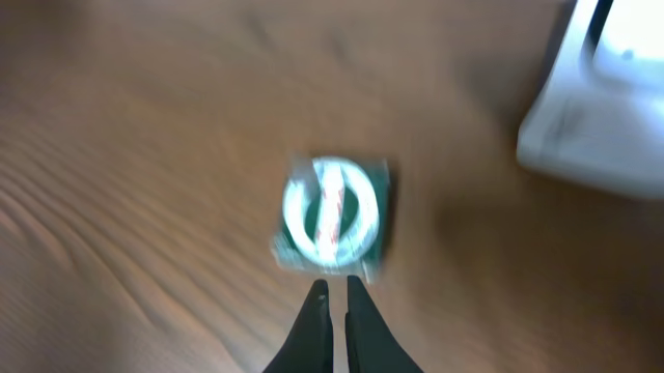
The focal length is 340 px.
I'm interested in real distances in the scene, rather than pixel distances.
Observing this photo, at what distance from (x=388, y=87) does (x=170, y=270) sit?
0.20 meters

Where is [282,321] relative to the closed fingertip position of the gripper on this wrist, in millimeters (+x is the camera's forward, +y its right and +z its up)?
(114, -29, -50)

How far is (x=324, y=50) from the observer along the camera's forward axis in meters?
0.27

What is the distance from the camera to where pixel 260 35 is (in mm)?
291

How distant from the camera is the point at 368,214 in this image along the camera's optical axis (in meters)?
0.20

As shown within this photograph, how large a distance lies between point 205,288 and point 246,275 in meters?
0.03

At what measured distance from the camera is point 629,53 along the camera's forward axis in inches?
6.09

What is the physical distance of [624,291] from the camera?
0.604 ft

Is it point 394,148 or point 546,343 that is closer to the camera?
point 546,343

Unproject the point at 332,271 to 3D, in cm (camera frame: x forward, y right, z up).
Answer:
(21.4, 0.2, -5.5)

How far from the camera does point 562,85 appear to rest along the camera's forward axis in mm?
166

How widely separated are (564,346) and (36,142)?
420 mm

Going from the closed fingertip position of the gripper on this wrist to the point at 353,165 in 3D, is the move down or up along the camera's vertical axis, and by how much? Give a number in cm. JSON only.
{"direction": "up", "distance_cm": 4.9}

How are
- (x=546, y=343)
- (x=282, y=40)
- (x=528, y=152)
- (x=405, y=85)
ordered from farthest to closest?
(x=282, y=40) → (x=405, y=85) → (x=528, y=152) → (x=546, y=343)

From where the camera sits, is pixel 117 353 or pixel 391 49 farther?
pixel 391 49

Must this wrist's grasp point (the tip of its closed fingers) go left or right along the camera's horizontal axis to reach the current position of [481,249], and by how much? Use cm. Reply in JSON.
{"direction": "right", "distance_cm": 9.3}

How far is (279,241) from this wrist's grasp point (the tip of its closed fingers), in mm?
114

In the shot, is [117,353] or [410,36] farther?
[410,36]

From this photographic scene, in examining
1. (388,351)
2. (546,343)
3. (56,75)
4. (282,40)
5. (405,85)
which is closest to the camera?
(388,351)

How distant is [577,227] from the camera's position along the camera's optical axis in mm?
199

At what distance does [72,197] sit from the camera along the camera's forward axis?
0.27 metres

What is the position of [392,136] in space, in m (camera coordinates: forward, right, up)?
(0.238, 0.045, 0.035)

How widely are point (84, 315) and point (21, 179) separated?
0.461ft

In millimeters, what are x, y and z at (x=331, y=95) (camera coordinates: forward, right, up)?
(258, 2, 68)

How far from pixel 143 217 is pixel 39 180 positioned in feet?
0.36

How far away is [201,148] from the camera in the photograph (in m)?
0.26

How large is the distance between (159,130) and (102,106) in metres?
0.07
